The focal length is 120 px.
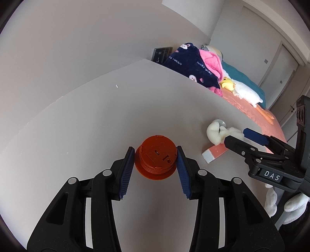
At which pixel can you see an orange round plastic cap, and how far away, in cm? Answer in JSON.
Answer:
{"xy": [156, 157], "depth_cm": 10.1}

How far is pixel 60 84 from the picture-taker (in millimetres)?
160

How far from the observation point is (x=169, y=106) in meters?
0.23

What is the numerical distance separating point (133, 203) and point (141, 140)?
0.282 ft

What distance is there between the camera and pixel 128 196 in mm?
112

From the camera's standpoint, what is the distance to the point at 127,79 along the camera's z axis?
261mm

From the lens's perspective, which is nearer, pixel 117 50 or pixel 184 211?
pixel 184 211

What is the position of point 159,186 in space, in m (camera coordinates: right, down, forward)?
(0.004, 0.075, 0.129)

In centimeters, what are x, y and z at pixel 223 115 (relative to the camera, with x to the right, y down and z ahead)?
(17.3, -2.1, 26.9)

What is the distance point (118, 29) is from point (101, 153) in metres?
0.26

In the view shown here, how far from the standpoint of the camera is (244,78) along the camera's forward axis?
52.71 inches

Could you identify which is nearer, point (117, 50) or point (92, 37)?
point (92, 37)

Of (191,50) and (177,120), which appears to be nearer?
(177,120)

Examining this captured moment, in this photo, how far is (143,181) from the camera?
130 mm

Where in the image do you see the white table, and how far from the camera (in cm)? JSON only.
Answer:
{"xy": [97, 120], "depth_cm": 16.7}

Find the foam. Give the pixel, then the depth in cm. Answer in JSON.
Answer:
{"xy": [215, 132], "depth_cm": 16.4}

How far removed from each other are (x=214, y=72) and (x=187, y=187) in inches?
20.44

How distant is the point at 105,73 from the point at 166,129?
20.4cm

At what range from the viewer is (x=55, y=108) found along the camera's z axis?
15.6 centimetres

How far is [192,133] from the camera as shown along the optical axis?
0.20m
